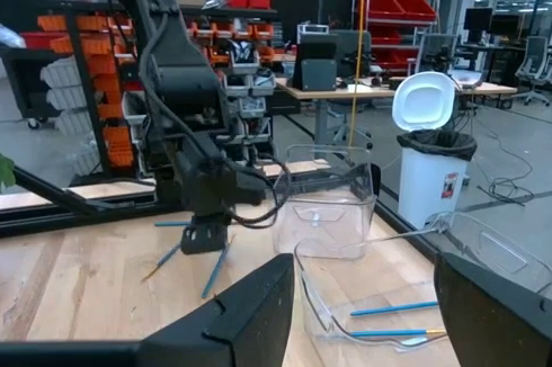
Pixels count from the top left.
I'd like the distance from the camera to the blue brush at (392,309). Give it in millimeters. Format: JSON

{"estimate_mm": 480}

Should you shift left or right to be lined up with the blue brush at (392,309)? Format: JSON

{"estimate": "right"}

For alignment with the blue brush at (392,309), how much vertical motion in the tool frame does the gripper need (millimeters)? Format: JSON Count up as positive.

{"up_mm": -242}

